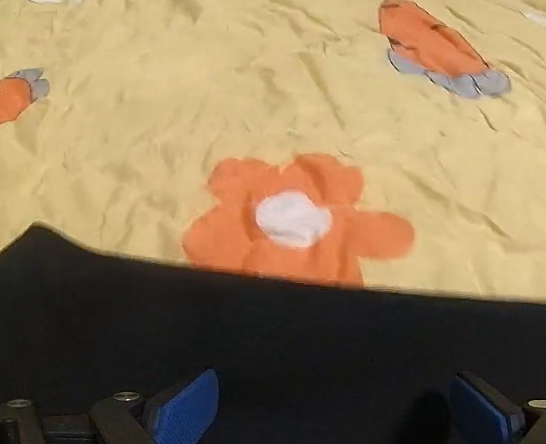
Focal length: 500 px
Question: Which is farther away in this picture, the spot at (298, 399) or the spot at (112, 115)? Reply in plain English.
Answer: The spot at (112, 115) is further.

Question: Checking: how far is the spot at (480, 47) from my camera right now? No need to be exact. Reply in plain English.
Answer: Around 41 cm.

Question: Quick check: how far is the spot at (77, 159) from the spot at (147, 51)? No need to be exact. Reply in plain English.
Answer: About 12 cm.

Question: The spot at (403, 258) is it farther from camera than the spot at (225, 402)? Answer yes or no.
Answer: yes

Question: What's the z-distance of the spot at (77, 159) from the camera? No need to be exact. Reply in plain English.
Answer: The depth is 23 cm.

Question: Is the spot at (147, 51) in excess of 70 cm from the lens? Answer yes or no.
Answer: no

